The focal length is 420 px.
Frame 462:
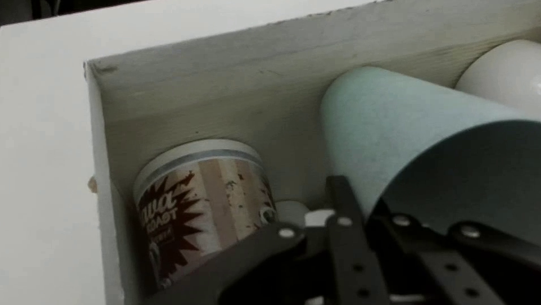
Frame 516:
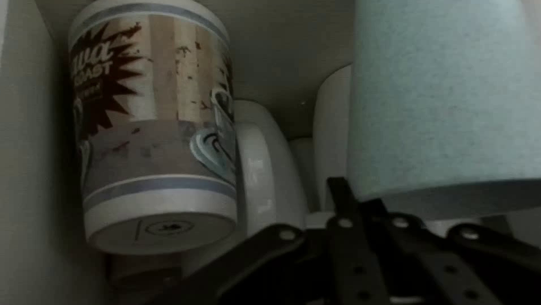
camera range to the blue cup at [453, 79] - 13 cm
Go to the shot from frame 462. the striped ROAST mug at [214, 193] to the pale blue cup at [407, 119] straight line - 12 cm
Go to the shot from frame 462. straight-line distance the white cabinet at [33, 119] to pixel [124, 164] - 9 cm
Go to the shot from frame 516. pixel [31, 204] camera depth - 18 cm
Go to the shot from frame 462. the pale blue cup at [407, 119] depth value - 17 cm
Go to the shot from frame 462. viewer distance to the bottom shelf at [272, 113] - 26 cm
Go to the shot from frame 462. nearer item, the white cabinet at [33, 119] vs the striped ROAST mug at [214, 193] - The white cabinet
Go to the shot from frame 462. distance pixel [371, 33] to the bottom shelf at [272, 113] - 8 cm
